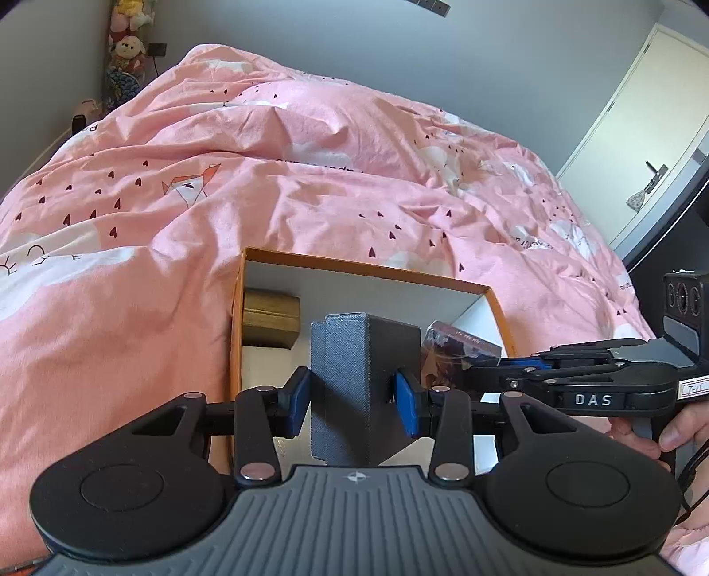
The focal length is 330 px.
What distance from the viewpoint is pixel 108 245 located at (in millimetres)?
295

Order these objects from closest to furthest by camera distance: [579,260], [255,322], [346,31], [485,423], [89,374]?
1. [485,423]
2. [89,374]
3. [255,322]
4. [579,260]
5. [346,31]

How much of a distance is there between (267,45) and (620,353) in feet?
6.59

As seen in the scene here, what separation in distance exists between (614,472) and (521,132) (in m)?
2.52

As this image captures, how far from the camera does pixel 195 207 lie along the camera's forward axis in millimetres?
366

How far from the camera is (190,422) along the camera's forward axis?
0.07 metres

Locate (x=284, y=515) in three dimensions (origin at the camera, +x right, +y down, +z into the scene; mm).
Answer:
(-13, 39, 48)

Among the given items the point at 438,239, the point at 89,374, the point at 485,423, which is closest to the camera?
the point at 485,423

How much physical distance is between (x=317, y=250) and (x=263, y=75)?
0.67 metres

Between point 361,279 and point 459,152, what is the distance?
671mm

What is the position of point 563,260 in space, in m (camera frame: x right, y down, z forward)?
(0.470, -0.080, 0.646)

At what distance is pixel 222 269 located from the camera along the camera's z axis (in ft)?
1.14

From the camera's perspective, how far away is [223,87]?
2.121 feet

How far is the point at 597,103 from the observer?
1673 mm

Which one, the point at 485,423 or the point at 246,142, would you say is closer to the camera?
the point at 485,423

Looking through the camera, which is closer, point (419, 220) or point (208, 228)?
point (208, 228)

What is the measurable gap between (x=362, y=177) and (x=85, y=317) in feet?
1.67

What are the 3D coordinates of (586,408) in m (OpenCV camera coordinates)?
(0.121, 0.059, 0.137)

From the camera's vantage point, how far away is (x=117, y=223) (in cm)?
31.1

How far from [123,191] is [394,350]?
416 millimetres

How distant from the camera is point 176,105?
0.55 m

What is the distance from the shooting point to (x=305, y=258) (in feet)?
0.98

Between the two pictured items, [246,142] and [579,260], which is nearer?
[246,142]
